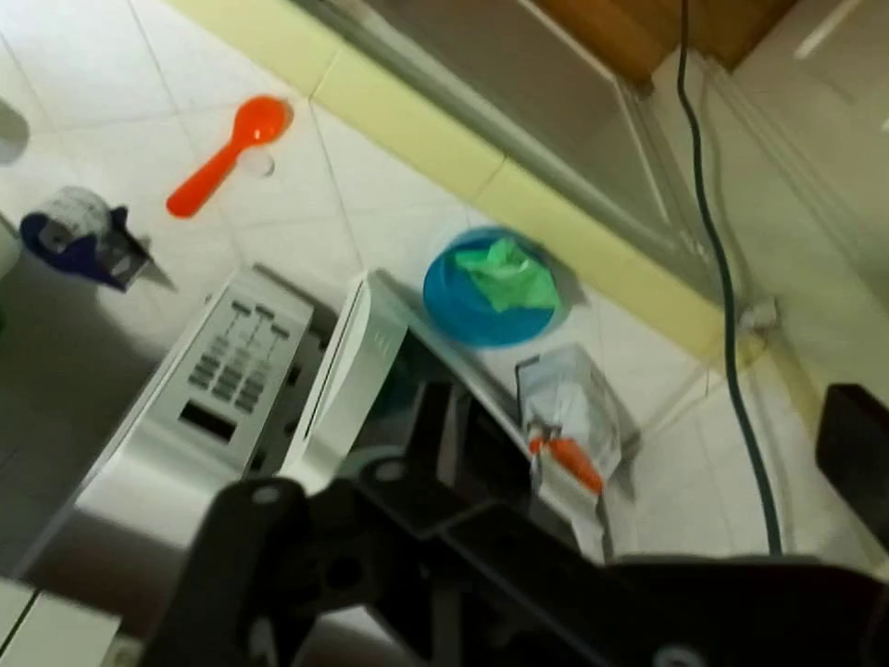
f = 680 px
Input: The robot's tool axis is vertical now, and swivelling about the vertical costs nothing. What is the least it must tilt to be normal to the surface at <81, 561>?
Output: 5°.
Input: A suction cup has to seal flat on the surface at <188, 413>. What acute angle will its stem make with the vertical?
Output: 88°.
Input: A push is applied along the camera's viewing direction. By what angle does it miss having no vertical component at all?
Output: 52°.
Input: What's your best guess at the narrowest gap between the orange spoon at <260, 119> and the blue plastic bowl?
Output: 0.17 metres.
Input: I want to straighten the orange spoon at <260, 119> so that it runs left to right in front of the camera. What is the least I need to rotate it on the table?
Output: 42°.
